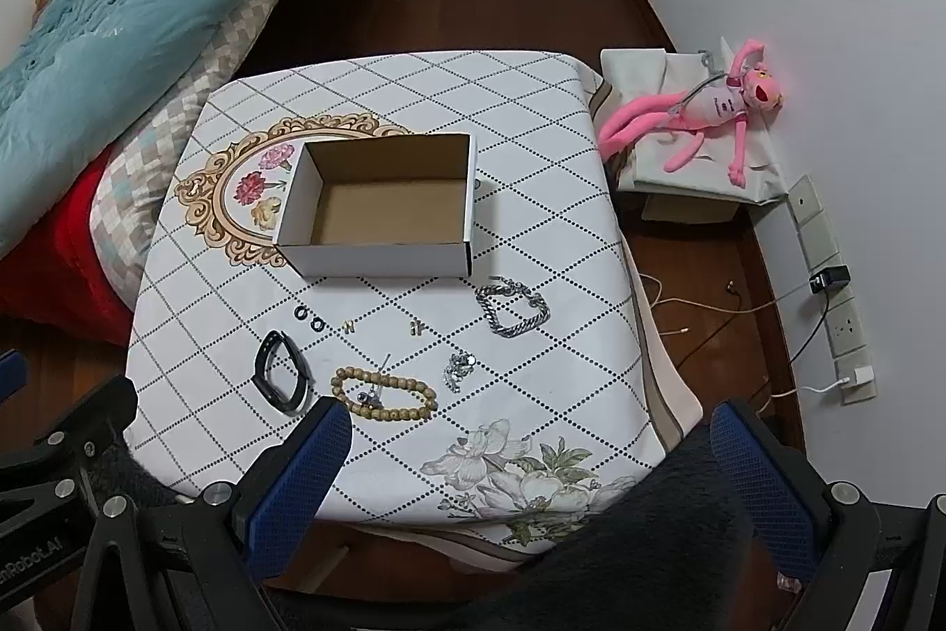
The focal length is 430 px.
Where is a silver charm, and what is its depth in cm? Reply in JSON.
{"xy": [509, 286], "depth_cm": 41.0}
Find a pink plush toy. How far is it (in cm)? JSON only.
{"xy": [702, 107], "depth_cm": 81.3}
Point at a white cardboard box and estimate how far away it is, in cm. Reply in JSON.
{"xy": [369, 205], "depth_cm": 42.9}
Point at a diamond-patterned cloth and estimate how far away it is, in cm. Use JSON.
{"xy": [560, 418], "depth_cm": 36.5}
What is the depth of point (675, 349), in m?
0.856
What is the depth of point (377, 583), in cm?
61.4
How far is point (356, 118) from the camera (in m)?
0.479
